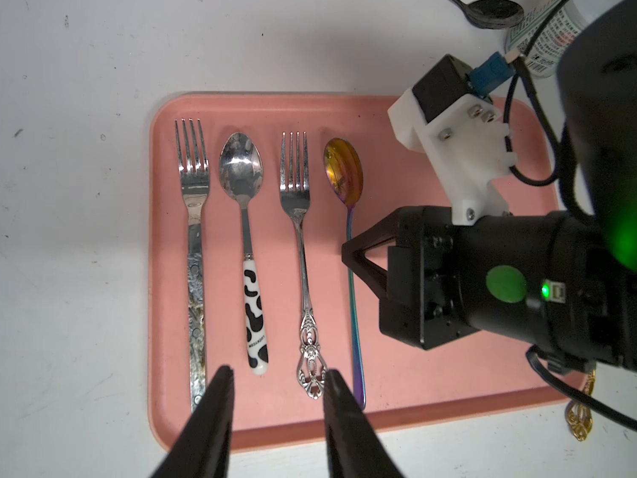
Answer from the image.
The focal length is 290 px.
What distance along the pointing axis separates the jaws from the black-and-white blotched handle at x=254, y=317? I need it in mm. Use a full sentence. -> In the gripper's forward direction, the gap from the tips to the black-and-white blotched handle at x=254, y=317 measures 105 millimeters.
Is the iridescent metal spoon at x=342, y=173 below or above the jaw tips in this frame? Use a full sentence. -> In the frame, the iridescent metal spoon at x=342, y=173 is above the jaw tips.
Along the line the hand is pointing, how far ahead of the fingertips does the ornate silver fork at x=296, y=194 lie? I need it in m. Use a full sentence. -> The gripper's remaining advance to be level with the ornate silver fork at x=296, y=194 is 0.174 meters.
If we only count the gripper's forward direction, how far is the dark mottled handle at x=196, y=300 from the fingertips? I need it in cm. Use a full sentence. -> The forward distance from the fingertips along the approach axis to the dark mottled handle at x=196, y=300 is 11.1 centimeters.
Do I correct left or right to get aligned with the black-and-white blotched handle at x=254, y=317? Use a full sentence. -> The lateral correction needed for the black-and-white blotched handle at x=254, y=317 is to the left.
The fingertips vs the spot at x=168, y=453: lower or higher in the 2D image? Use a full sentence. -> In the 2D image, the fingertips appear higher than the spot at x=168, y=453.
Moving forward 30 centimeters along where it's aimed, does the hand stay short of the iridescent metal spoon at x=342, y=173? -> no
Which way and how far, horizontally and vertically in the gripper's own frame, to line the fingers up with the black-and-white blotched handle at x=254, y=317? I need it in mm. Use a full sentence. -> In the tool frame, pointing the fingers straight at the black-and-white blotched handle at x=254, y=317 calls for a shift of 21 millimeters left and 79 millimeters down.
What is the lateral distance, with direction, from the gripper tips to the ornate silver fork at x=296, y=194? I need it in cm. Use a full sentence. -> The sideways correction needed to align the end effector with the ornate silver fork at x=296, y=194 is 1.3 centimeters right.
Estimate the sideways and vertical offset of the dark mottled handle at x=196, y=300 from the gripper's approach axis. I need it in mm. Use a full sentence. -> To line the gripper up with the dark mottled handle at x=196, y=300 in its own frame, it should move 67 millimeters left and 68 millimeters down.
